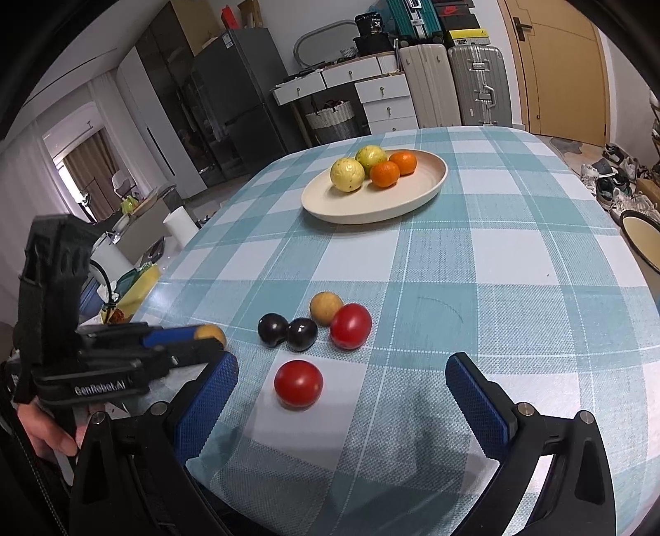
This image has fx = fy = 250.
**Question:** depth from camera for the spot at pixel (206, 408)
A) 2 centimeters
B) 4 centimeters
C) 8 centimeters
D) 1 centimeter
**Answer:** C

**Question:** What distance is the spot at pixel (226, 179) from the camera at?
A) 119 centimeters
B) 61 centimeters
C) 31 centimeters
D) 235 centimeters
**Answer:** D

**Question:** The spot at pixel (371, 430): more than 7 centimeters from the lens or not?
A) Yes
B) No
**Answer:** A

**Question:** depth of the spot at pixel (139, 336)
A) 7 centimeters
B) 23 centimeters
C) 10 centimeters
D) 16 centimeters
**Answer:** D

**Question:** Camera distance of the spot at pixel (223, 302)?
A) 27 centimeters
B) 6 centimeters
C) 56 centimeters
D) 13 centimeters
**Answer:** A

